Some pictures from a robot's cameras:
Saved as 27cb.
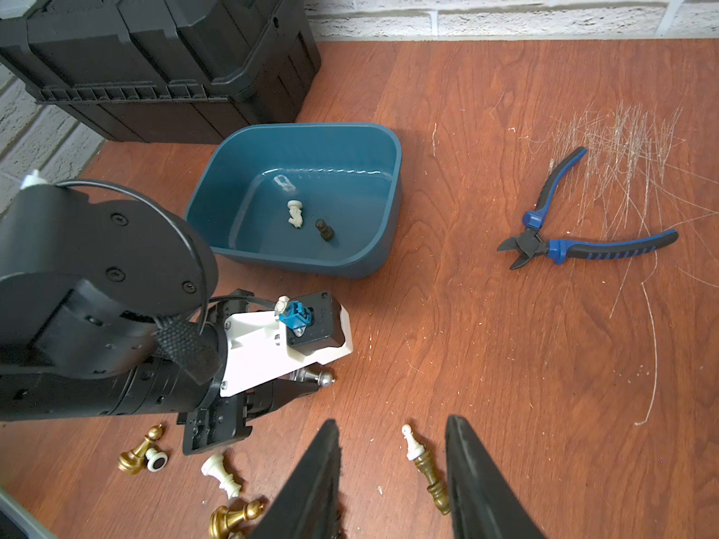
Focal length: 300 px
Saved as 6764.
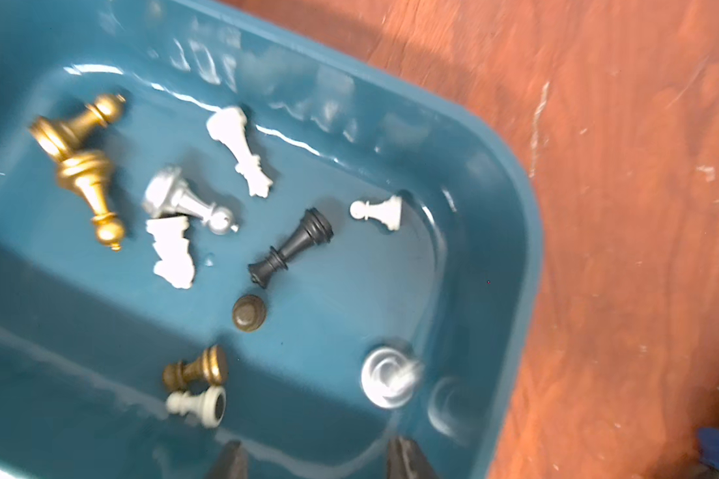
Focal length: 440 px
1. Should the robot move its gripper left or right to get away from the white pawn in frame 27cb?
Right.
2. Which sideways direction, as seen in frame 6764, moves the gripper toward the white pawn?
Left.
